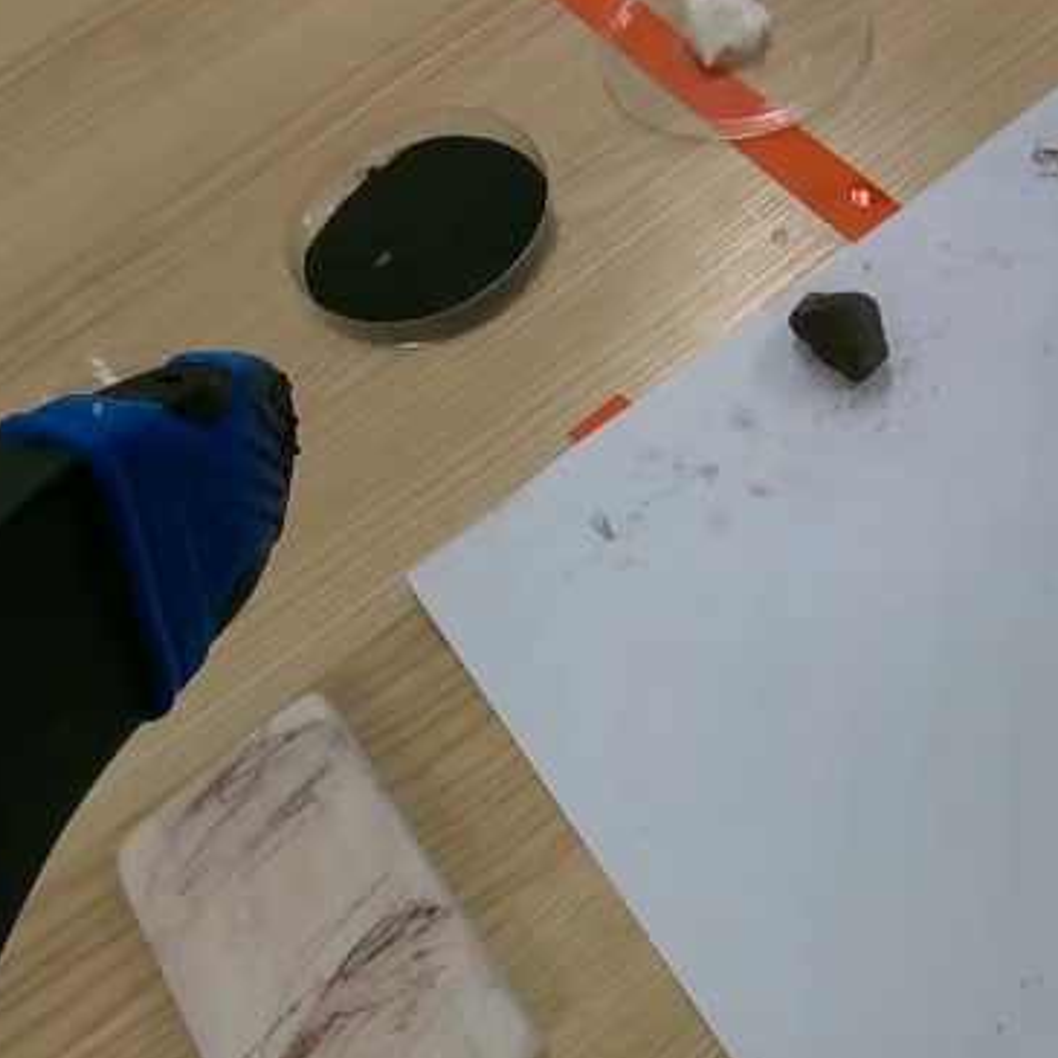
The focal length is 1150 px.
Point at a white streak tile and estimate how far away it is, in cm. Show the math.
Location: (326, 926)
Endpoints: (190, 1029), (435, 874)
Size in pixels = √((435 − 190)² + (1029 − 874)²) = 290 px
True size ≈ 6.2 cm
Distance from the camera = focal length × true size ÷ size in pixels = 1150 × 6.2 ÷ 290 = 24.6 cm
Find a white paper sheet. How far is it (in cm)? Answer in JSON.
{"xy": [981, 647], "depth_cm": 27.1}
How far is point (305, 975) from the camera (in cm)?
24.9
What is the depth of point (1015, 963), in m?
0.237
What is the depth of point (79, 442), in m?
0.086
